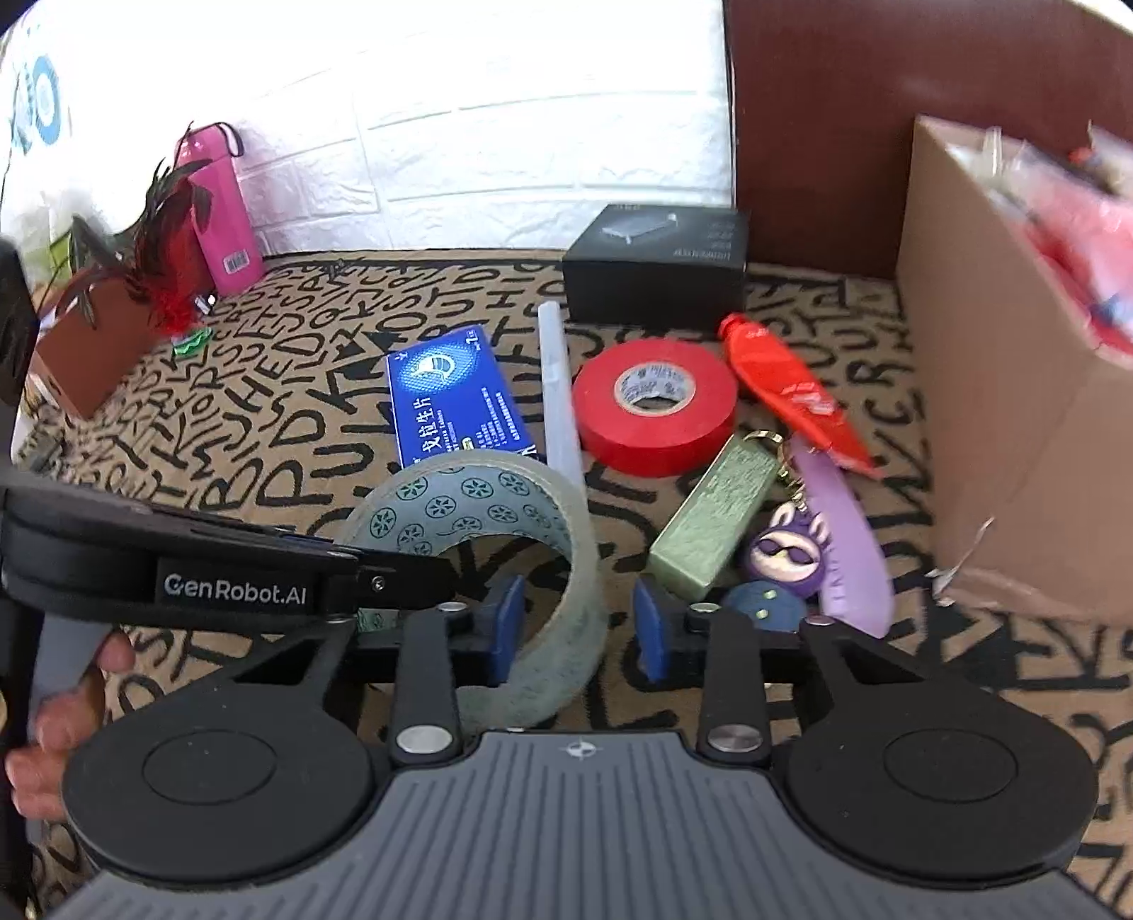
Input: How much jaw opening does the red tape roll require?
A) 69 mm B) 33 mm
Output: A
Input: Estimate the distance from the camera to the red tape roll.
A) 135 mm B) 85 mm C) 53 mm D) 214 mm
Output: D
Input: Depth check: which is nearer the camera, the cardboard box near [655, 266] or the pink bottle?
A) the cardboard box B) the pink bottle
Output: A
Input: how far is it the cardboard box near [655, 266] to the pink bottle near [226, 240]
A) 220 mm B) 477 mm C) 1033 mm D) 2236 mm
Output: B
